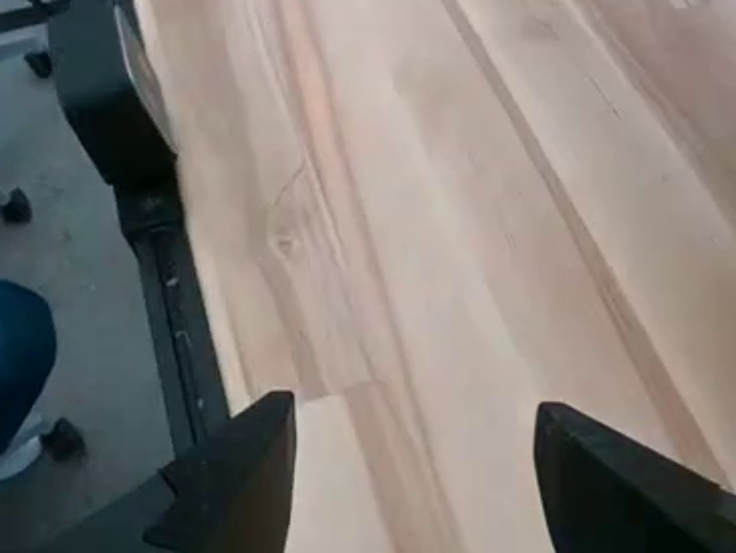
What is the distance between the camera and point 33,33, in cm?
Somewhere near 139.5 centimetres.

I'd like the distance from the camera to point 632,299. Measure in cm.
Estimated at 22.9 centimetres.

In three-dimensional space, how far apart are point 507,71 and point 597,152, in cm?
It's about 5.4 centimetres.

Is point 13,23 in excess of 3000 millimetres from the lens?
no

